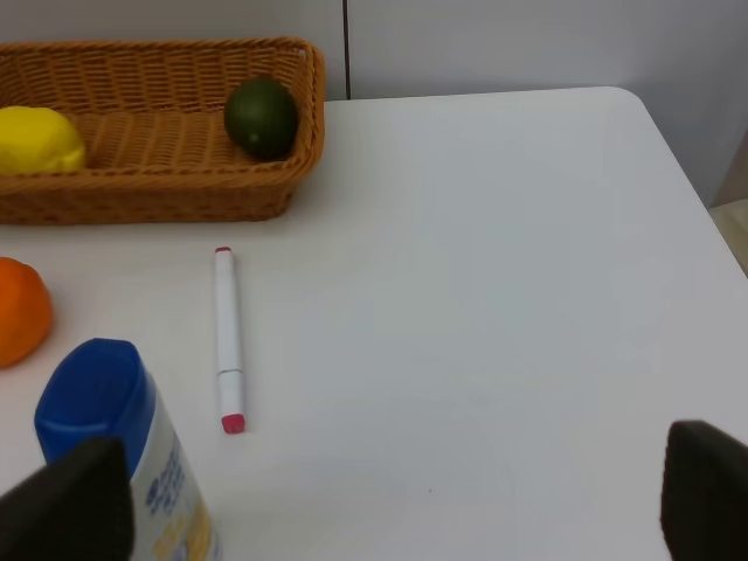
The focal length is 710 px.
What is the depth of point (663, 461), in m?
0.410
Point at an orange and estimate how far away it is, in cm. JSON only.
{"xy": [20, 309], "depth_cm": 43.3}
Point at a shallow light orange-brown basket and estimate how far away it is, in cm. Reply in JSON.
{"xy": [152, 198], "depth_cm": 50.9}
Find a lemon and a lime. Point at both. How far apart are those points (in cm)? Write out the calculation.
Lemon: at (36, 140), depth ~ 52.3 cm
Lime: at (261, 116), depth ~ 54.5 cm
Gap in the image plane ~ 16.0 cm
Depth gap = 54.5 - 52.3 = 2.2 cm
Straight-line distance = sqrt(gap in the image plane**2 + depth gap**2) = sqrt(16.0**2 + 2.2**2) = 16.2 cm
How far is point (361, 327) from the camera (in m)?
0.473
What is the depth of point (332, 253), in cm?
52.2
